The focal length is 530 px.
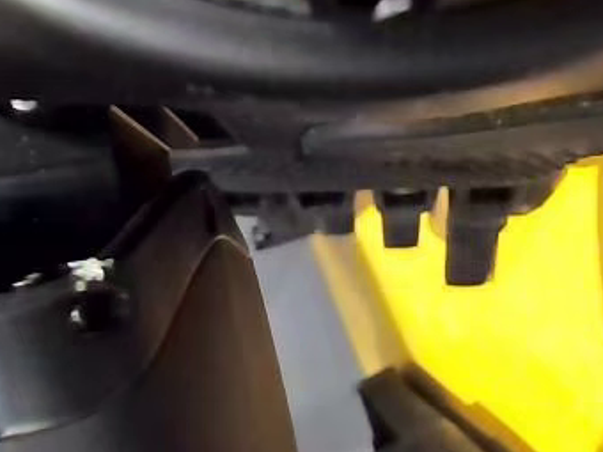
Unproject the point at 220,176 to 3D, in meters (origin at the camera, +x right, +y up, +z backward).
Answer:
(-0.012, 0.008, -0.084)

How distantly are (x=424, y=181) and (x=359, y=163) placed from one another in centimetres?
1.2

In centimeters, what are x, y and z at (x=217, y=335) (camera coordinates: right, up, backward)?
(-1.1, -1.4, -6.9)

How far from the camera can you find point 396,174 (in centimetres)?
8.1

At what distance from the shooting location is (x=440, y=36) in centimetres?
5.6

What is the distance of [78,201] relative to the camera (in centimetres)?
6.8

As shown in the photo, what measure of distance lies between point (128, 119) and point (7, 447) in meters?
0.042

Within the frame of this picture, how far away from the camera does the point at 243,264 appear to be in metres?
0.082

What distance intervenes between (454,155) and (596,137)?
0.056ft

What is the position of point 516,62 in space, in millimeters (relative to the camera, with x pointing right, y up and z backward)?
(22, 17, -57)

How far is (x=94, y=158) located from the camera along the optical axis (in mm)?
67

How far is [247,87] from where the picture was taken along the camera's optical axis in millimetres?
60

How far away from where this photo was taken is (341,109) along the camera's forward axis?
6.3cm

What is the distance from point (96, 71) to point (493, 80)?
0.136ft

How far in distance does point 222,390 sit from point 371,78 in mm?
42

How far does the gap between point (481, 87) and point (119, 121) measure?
1.73 inches

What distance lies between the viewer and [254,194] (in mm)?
98

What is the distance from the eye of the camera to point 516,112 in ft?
0.209
